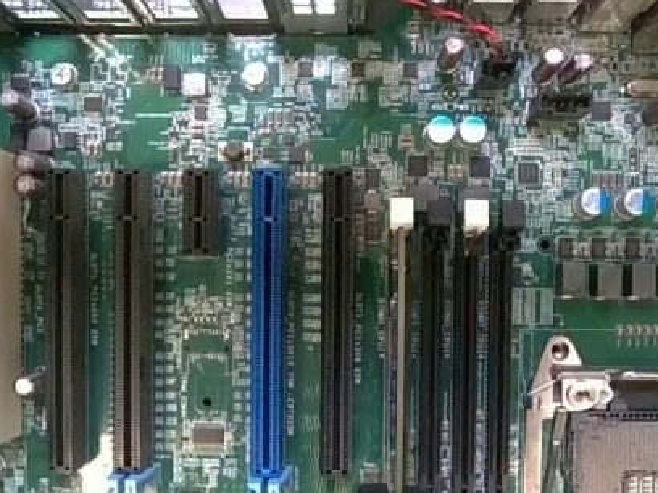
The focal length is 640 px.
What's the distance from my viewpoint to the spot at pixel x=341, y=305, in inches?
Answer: Roughly 7.4 inches from the viewpoint.
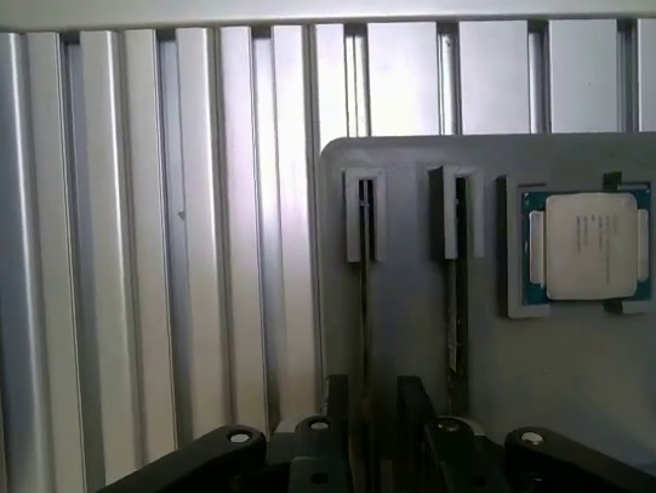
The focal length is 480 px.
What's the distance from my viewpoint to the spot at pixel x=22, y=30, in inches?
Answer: Roughly 7.8 inches from the viewpoint.
